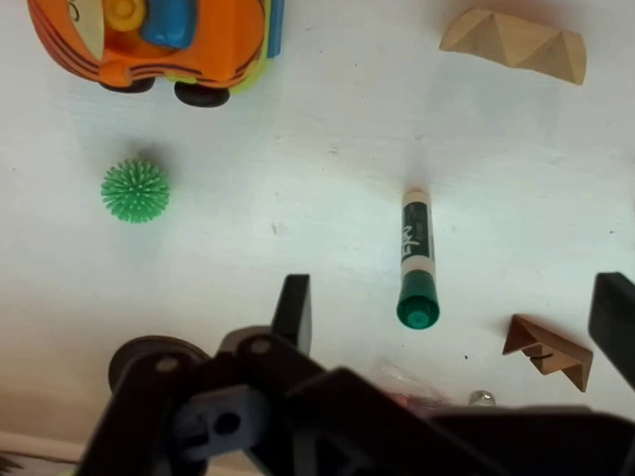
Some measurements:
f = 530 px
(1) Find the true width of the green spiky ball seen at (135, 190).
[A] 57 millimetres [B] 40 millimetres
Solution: [B]
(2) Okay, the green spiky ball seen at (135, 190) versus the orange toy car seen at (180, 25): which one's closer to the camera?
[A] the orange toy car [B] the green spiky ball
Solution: [A]
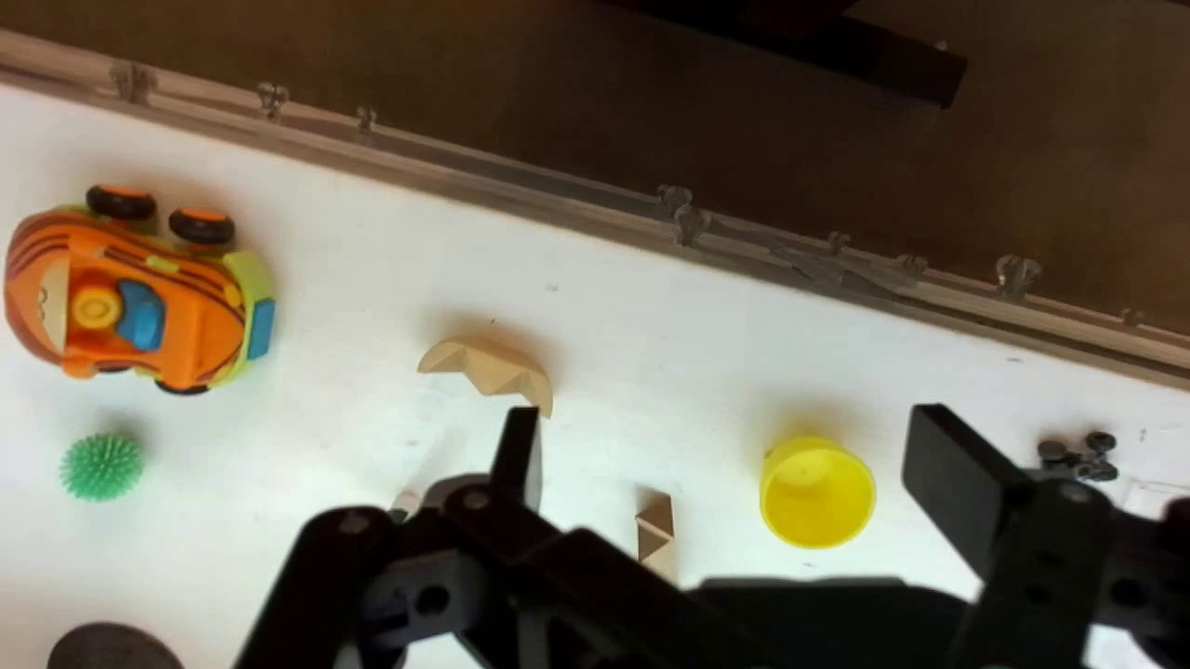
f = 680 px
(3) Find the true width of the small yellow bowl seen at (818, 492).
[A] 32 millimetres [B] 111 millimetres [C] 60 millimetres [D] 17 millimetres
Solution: [C]
